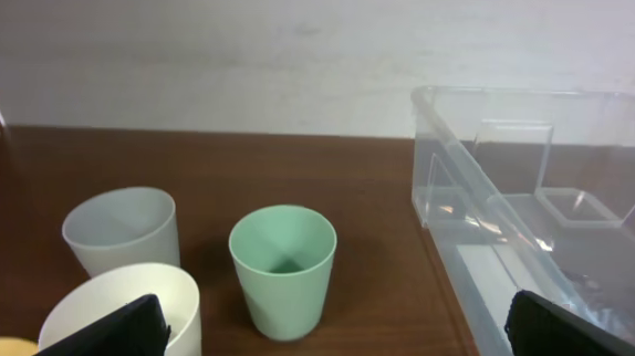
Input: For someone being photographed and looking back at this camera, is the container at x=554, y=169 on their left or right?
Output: Left.
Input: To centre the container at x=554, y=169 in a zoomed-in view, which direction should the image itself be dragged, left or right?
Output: Left.
